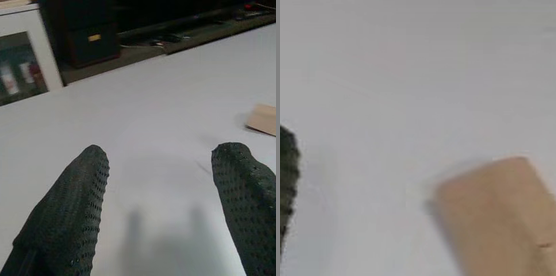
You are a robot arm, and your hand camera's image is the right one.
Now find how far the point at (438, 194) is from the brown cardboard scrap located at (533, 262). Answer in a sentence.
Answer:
The distance from the brown cardboard scrap located at (533, 262) to the point at (438, 194) is 0.054 m.
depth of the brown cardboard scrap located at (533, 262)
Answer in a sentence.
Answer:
In camera coordinates, the brown cardboard scrap located at (533, 262) has a depth of 0.219 m.
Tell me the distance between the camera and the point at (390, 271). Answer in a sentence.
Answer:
The depth of the point at (390, 271) is 0.225 m.
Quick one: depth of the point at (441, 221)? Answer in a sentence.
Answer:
Measured from the camera, the point at (441, 221) is 0.249 m away.
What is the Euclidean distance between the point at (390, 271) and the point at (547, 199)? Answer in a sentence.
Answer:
Between the point at (390, 271) and the point at (547, 199), the distance is 0.073 m.
